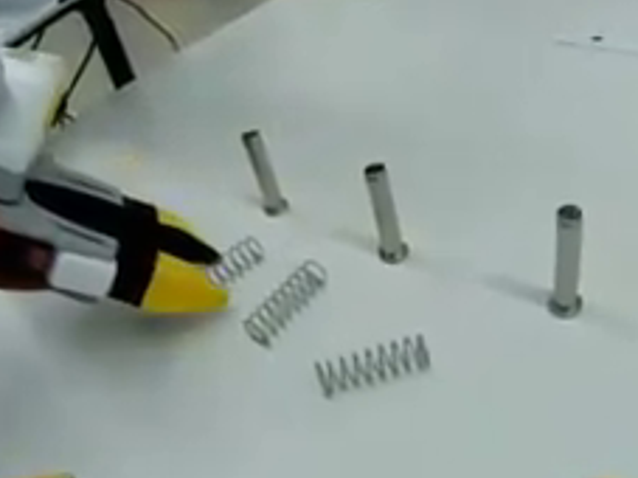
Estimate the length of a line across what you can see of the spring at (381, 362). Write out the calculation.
Real size ~ 5.3 cm
Edge pixels: (318, 381), (426, 350)
Apparent size = sqrt((426 - 318)**2 + (381 - 350)**2) = 112 px
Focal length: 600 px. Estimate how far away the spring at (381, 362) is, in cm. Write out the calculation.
Depth = focal length * real size / apparent size = 600 * 5.3 / 112 = 28.4 cm
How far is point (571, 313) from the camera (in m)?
0.27
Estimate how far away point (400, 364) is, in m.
0.27
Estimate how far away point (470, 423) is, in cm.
23.9
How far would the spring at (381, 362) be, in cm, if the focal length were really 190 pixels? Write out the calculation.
Depth = focal length * real size / apparent size = 190 * 5.3 / 112 = 9.0 cm
